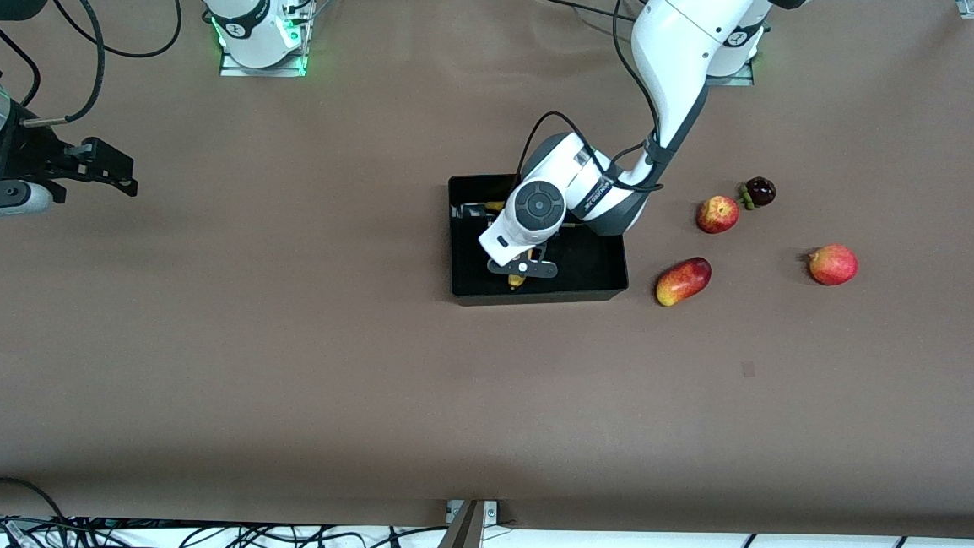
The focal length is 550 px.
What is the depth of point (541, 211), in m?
0.764
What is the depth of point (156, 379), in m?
1.037
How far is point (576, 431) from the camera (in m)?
1.010
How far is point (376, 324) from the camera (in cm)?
107.0
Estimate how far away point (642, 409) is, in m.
1.016
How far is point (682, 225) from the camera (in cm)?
113.9
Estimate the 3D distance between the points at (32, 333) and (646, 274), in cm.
120.8
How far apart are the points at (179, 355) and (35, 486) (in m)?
0.316
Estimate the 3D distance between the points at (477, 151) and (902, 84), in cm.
98.6
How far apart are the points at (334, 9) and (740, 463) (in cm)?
131.0
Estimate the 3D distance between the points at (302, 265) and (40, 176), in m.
0.512
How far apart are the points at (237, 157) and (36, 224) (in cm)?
42.2
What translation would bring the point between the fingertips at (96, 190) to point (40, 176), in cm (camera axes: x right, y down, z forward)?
-1.5, -0.7, -7.0
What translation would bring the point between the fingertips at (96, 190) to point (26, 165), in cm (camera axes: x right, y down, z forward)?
2.2, -0.8, -13.3
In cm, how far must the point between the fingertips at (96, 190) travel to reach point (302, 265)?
44.2
